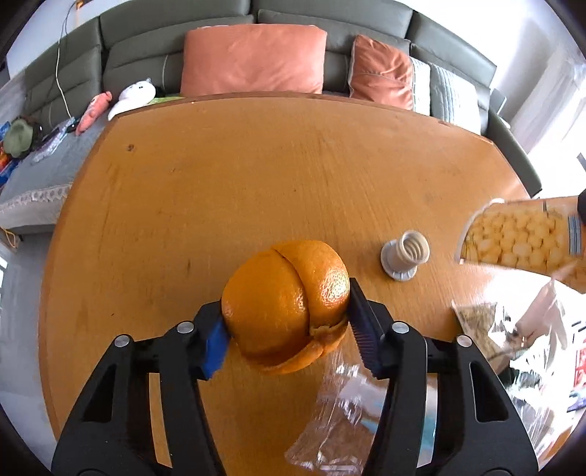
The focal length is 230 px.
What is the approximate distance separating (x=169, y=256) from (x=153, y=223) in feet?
0.111

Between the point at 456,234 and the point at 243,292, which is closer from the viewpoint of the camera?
the point at 243,292

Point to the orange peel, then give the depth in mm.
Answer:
(287,305), 87 mm

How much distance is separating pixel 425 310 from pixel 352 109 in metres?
0.260

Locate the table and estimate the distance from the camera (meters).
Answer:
(256, 164), 0.190 meters

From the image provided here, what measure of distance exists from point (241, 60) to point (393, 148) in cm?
71.8

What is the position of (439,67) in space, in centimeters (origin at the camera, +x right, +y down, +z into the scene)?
(71.1, -81.6, 70.8)

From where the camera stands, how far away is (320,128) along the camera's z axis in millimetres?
231

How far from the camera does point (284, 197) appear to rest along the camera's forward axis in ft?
0.576

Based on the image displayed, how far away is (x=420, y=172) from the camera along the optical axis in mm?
222

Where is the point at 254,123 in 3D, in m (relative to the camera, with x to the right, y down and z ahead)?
(-0.043, -0.119, 0.221)

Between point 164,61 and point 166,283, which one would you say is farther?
point 164,61

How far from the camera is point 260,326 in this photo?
0.280 ft

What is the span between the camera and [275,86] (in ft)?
2.317

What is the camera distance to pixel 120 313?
0.112 meters

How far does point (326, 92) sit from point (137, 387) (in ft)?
3.288

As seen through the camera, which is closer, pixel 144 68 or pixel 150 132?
pixel 150 132

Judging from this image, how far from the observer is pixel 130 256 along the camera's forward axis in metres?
0.133

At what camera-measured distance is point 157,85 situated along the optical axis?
666 mm
